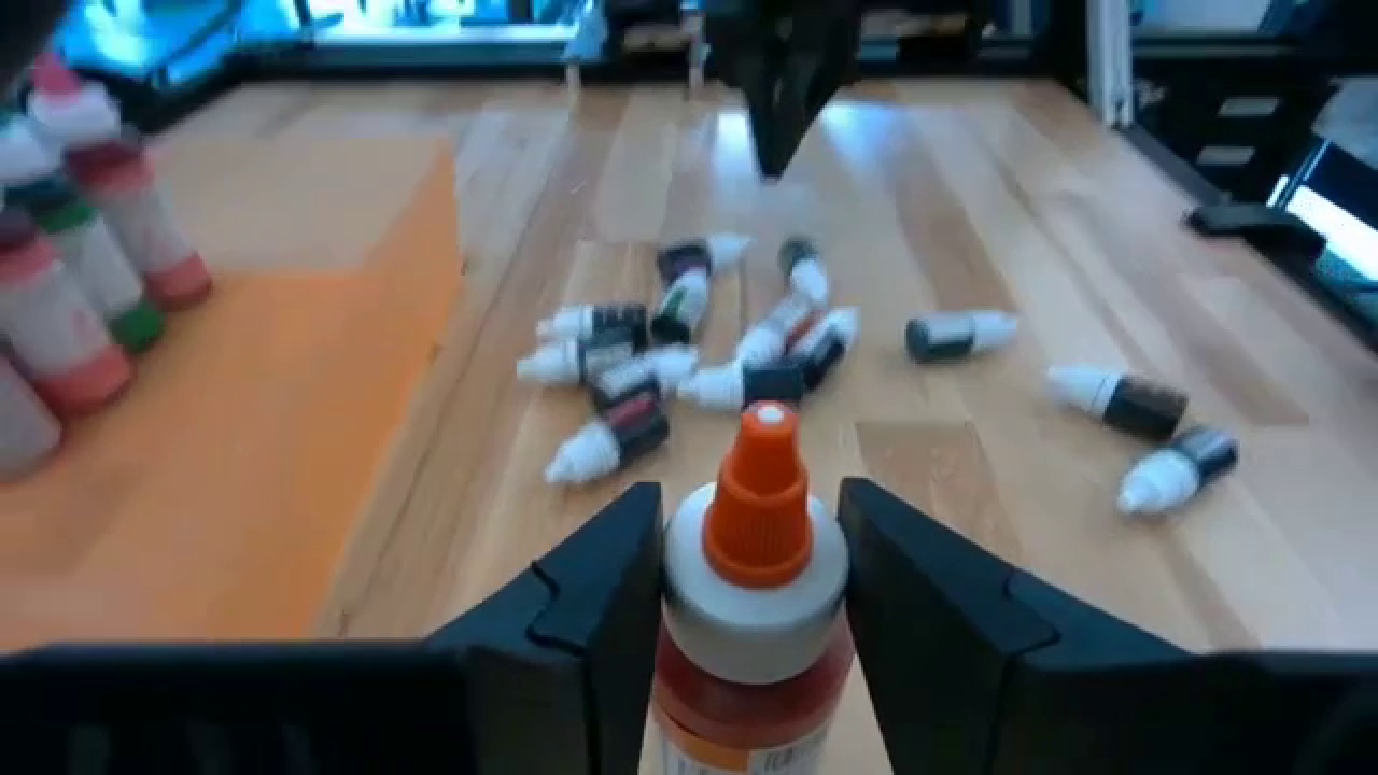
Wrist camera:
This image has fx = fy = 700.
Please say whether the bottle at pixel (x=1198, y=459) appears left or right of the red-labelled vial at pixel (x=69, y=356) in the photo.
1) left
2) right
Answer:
2)
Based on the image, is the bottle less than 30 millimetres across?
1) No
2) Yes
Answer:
2)
